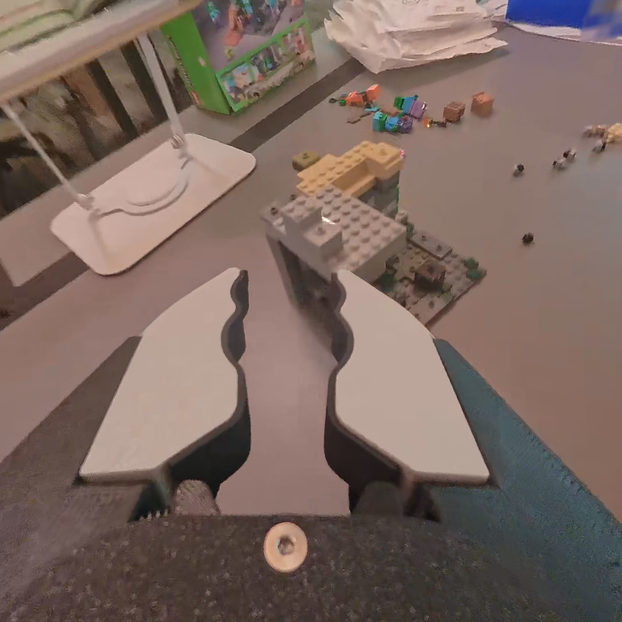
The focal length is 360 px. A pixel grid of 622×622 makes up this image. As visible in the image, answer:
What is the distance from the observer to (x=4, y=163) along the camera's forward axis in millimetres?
1819

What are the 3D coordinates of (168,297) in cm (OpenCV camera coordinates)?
(-13.5, -1.3, 32.7)

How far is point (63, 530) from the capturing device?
53 mm

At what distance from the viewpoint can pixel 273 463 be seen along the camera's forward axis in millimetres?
234

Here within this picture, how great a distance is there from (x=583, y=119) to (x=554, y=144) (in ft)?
0.17

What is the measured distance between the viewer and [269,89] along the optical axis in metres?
0.52

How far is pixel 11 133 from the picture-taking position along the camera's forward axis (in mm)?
2308

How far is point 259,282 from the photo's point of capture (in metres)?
0.32

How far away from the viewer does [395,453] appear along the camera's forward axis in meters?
0.07

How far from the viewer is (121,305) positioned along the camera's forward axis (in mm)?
330

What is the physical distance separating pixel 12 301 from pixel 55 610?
42.2 cm

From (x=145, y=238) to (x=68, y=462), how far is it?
35.8cm

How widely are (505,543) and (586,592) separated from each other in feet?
0.03

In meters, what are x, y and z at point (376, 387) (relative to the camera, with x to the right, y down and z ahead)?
(0.014, 0.017, 0.081)

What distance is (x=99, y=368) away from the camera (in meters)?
0.08

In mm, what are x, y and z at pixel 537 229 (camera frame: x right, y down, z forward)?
(187, -70, 309)

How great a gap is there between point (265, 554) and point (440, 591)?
23mm
